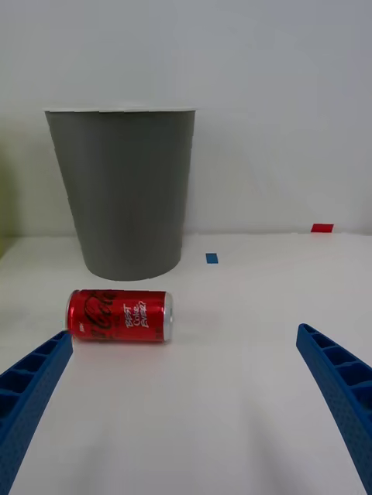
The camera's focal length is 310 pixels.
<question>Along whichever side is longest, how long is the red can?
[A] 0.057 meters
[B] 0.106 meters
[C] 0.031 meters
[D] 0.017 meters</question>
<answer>B</answer>
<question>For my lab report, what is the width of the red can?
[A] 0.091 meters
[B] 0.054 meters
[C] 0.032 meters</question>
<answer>B</answer>
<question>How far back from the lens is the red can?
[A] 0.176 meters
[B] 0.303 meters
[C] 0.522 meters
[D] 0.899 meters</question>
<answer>B</answer>
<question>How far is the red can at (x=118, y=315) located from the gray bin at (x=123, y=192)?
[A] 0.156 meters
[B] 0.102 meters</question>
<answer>A</answer>
